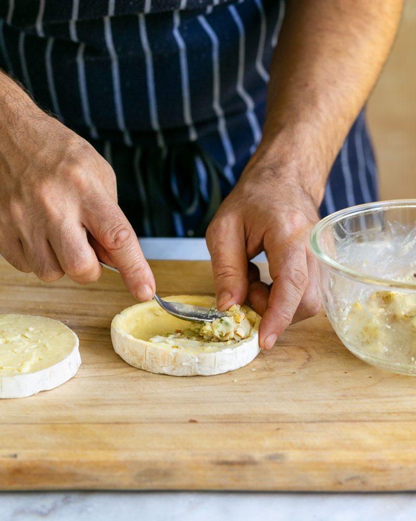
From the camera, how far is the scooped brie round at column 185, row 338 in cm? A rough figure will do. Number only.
75

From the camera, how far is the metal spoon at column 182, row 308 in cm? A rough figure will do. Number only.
79

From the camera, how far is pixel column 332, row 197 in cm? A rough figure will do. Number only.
108

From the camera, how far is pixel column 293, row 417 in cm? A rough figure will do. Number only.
68

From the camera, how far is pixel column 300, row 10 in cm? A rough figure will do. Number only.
97

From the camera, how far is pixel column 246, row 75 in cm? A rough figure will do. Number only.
100

